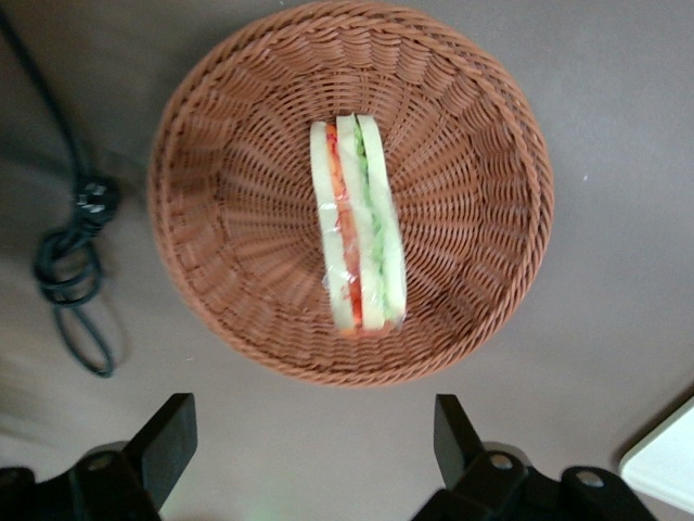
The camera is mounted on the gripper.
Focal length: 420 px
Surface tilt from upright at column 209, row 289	29 deg
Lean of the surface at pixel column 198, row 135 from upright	32 deg
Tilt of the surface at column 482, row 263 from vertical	30 deg
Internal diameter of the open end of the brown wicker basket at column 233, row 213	274mm
